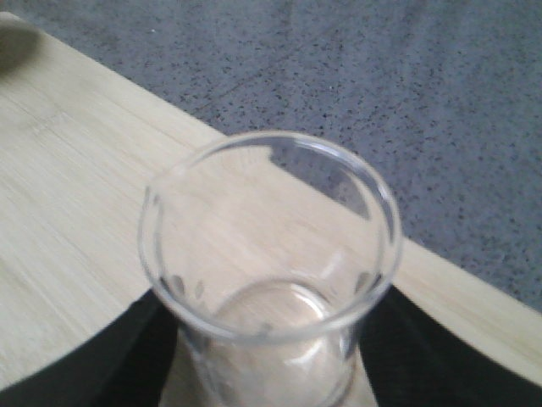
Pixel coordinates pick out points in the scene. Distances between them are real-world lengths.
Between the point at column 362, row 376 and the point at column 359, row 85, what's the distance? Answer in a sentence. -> The point at column 359, row 85 lies at a distance from the point at column 362, row 376 of about 17.7 cm.
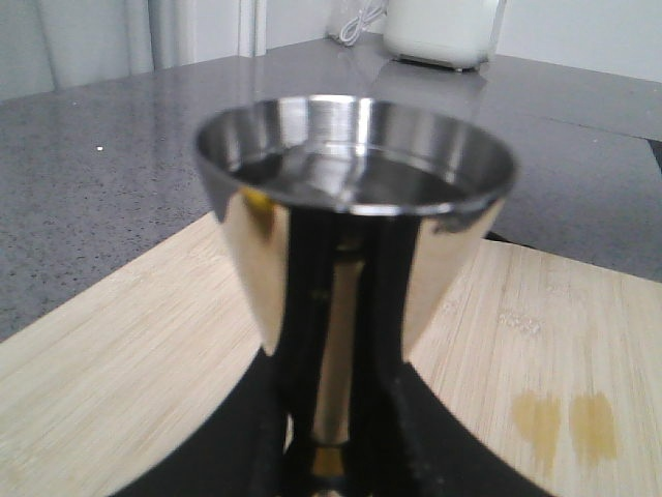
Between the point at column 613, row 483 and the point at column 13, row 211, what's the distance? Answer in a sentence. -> The point at column 13, row 211 lies at a distance from the point at column 613, row 483 of about 34.9 cm.
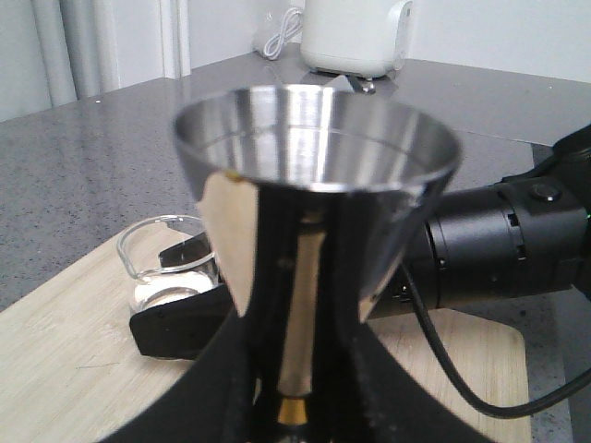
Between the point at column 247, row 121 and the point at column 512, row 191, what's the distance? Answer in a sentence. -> The point at column 512, row 191 lies at a distance from the point at column 247, row 121 of about 16.8 cm.
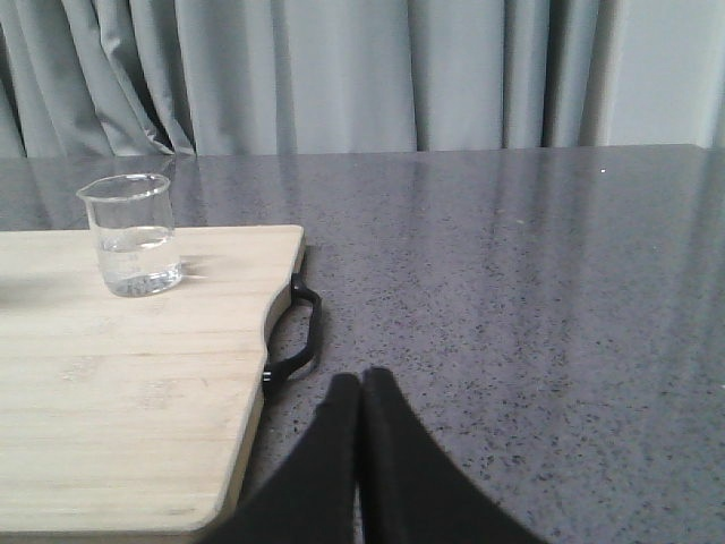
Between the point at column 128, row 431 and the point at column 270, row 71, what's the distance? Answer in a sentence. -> The point at column 270, row 71 lies at a distance from the point at column 128, row 431 of about 59.5 cm.
